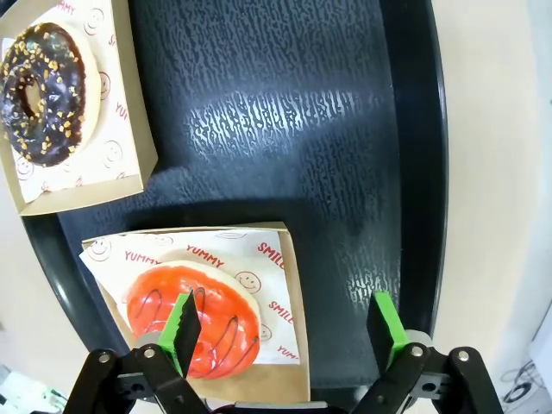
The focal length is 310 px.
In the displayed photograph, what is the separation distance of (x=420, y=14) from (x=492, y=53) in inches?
2.33

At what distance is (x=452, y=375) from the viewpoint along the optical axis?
0.080 meters

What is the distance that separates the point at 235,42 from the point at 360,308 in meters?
0.180

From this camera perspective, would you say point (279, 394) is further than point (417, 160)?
Yes

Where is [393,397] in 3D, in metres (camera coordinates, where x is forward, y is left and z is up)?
(0.069, -0.031, -0.049)

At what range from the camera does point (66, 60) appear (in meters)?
0.125

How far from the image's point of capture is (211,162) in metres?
0.174

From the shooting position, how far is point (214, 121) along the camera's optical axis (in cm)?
16.4

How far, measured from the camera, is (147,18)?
5.67 inches

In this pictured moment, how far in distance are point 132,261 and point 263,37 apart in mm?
147

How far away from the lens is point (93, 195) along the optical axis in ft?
0.536

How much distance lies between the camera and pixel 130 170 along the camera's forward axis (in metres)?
0.167

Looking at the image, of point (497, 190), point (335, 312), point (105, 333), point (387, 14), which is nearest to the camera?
point (387, 14)

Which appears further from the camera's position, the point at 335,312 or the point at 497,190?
the point at 335,312

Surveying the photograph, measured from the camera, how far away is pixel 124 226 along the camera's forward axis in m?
0.201

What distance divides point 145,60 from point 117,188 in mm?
75

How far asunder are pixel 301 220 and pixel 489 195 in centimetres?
11.9

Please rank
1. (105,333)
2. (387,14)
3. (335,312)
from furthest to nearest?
(105,333) → (335,312) → (387,14)

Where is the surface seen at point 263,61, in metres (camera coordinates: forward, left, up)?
(0.149, 0.007, 0.079)

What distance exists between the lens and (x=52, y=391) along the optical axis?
1.958 ft

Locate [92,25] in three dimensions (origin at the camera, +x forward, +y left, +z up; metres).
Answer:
(0.140, 0.111, 0.113)

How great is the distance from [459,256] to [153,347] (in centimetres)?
18.4

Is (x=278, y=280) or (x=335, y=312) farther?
(x=335, y=312)
